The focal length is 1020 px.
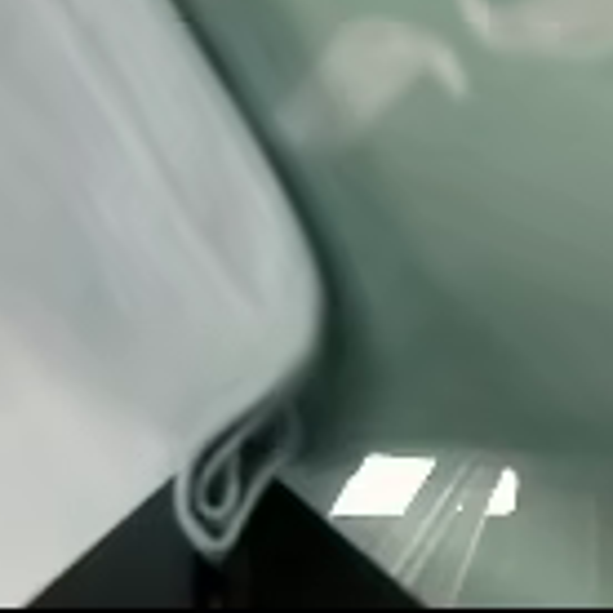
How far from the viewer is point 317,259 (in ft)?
0.527

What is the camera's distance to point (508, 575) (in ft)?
0.574

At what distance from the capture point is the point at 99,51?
15.6 cm

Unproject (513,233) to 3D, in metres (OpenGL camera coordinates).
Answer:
(0.028, 0.010, -0.141)

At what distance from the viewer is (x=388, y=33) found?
0.435ft

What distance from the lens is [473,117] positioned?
134 millimetres

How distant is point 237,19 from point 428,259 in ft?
0.144

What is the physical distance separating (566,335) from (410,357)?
2.5 cm

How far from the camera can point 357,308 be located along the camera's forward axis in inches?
6.33

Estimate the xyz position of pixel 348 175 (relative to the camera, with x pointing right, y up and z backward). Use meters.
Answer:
(0.006, 0.019, -0.148)

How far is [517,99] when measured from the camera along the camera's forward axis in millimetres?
130

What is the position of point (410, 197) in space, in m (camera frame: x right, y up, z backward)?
(0.015, 0.015, -0.145)

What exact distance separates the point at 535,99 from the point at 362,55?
0.077 ft

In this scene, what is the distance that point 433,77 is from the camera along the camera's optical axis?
133mm

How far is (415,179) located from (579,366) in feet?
0.114

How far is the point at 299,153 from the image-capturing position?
15.0cm

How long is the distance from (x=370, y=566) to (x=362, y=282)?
4.2 cm

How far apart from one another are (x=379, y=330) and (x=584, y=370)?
3.1 centimetres
